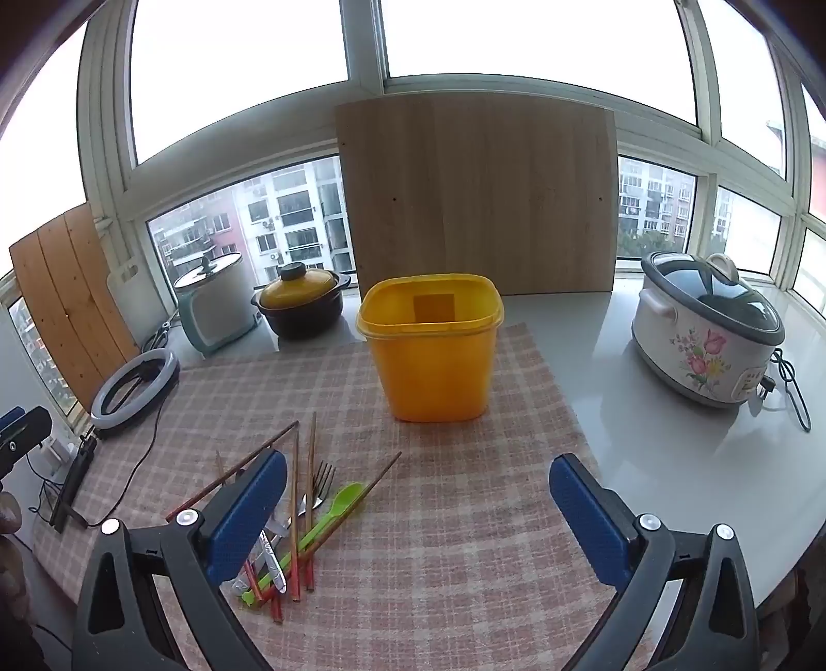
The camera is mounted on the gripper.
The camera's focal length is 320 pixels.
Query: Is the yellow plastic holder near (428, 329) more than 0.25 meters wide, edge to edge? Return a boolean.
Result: False
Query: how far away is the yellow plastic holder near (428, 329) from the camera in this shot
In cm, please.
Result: 27.9 centimeters.
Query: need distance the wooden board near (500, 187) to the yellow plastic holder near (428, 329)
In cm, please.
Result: 39.6 centimeters.
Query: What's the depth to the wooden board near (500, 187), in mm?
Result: 509 millimeters.
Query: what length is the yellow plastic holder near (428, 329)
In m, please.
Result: 0.173 meters.
